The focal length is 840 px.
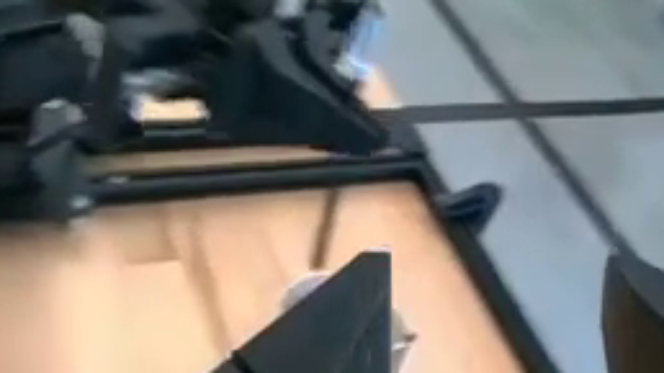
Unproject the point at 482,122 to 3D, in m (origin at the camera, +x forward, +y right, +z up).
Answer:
(2.396, 0.441, 0.188)

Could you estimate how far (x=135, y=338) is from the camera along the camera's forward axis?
1.962 ft

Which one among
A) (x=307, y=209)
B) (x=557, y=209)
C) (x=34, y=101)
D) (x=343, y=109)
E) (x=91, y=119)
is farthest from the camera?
(x=557, y=209)

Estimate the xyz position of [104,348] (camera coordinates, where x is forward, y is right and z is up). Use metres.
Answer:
(0.585, -0.150, -0.108)

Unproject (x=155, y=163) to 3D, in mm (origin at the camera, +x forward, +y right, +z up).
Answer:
(701, -141, 20)

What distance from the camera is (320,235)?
71.6 centimetres

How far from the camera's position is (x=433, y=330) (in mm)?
681

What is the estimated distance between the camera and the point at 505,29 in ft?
9.250

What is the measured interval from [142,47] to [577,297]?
1.826 metres

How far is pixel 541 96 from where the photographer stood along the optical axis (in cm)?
258.9

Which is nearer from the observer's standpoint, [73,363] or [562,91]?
[73,363]

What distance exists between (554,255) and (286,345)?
2090 mm

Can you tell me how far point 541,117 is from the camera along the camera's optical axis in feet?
8.244

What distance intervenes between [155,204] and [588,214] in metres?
1.773

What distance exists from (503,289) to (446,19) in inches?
84.07

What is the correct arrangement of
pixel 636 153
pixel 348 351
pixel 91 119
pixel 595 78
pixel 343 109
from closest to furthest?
pixel 348 351 < pixel 91 119 < pixel 343 109 < pixel 636 153 < pixel 595 78

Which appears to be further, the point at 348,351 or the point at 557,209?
the point at 557,209

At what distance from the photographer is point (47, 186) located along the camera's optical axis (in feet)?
2.073

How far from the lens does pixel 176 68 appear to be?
37.1 centimetres

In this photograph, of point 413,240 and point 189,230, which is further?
point 413,240

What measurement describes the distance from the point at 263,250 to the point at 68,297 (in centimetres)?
15.3

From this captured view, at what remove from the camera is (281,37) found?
0.394 m

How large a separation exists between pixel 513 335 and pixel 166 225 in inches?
11.63
